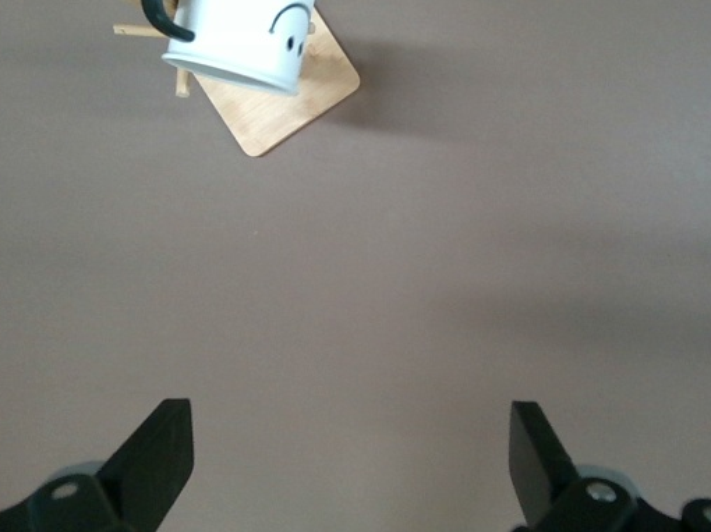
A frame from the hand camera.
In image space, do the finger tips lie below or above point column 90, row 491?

Above.

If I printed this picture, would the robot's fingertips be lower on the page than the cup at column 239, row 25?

Yes.

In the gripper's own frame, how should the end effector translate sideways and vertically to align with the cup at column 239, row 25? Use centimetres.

8.3 centimetres to the left, 17.4 centimetres up.

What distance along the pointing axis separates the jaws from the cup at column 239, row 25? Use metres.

0.195 metres.

